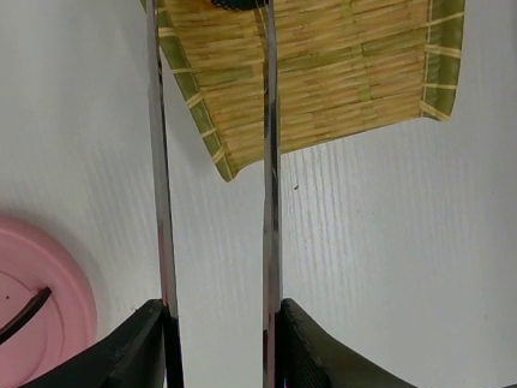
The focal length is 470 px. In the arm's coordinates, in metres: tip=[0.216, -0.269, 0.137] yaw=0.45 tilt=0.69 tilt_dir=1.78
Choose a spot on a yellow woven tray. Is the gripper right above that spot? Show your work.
Yellow woven tray: at (370, 30)
Where the gripper would land: (182, 242)
Error right in the picture ≈ 0.096 m
Error up in the picture ≈ 0.110 m
Picture right, in the arm's axes = (cos(yaw), sin(yaw)) = (cos(0.45), sin(0.45)) = (0.900, 0.435)
Picture up, in the arm's axes = (-sin(yaw), cos(yaw)) = (-0.435, 0.900)
Move = error right · picture right + error up · picture up = 0.096 · (0.900, 0.435) + 0.110 · (-0.435, 0.900) = (0.039, 0.141) m
New position = tip + move = (0.216, -0.269) + (0.039, 0.141) = (0.255, -0.128) m
Distance to move = √(0.039² + 0.141²) = 0.146 m
Lined up (within 0.02 m)? 0.146 ≥ 0.02, so no
